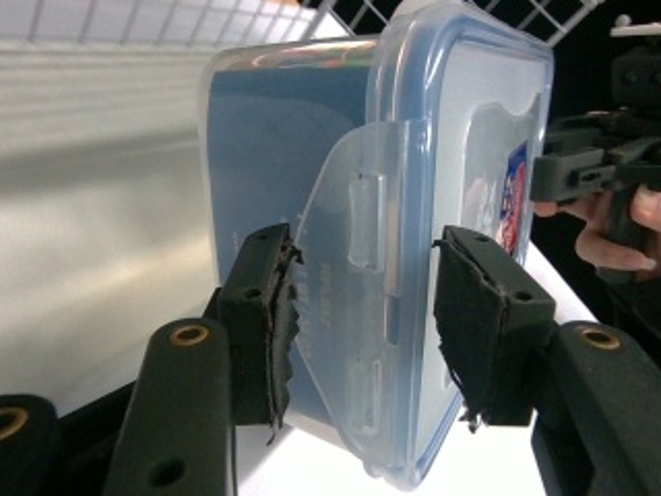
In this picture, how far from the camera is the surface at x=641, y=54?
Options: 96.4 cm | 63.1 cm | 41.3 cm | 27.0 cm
27.0 cm

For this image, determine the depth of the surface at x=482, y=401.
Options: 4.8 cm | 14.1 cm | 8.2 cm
8.2 cm

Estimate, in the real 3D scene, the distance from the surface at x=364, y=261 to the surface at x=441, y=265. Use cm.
1.8 cm

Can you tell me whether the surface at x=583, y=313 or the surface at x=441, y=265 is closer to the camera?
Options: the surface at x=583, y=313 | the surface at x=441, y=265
the surface at x=441, y=265

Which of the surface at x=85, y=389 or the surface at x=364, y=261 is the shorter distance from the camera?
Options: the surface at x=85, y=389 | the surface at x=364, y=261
the surface at x=364, y=261

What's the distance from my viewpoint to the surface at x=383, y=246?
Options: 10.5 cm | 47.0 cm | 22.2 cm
10.5 cm

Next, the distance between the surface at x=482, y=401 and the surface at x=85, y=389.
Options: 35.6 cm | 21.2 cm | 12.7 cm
12.7 cm

